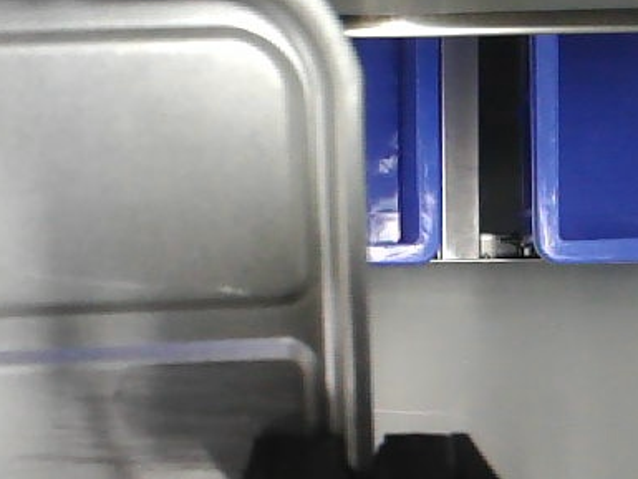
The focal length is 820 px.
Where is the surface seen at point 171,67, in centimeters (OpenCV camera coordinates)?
(-2.1, -2.4, 11.7)

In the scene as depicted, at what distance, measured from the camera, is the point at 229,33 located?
0.382ft

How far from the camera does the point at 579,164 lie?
2.740 feet

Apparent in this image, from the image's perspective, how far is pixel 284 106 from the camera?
118mm

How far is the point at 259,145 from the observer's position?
0.388ft

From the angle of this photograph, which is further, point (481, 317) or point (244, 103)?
point (481, 317)

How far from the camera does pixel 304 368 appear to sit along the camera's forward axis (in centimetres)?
12.2

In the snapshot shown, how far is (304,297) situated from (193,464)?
0.103ft

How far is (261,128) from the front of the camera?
0.118m

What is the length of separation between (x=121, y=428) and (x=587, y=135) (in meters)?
0.775

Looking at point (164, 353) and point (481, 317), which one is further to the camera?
point (481, 317)

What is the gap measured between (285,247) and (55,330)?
3.7 centimetres

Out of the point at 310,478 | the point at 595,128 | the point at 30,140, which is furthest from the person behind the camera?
the point at 595,128

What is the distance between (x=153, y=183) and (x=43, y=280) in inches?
0.89

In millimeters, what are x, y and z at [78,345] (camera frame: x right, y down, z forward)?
(-36, 16, 125)

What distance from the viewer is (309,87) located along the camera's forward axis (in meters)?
0.118

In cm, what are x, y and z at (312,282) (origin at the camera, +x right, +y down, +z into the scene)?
(-0.1, 0.6, 12.2)

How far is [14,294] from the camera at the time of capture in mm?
125

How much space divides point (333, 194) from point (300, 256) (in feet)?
0.034

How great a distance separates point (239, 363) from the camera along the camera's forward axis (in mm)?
123

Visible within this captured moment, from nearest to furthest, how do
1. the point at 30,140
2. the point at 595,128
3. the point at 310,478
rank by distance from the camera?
1. the point at 310,478
2. the point at 30,140
3. the point at 595,128

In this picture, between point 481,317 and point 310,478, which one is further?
point 481,317

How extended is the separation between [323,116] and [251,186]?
0.015m
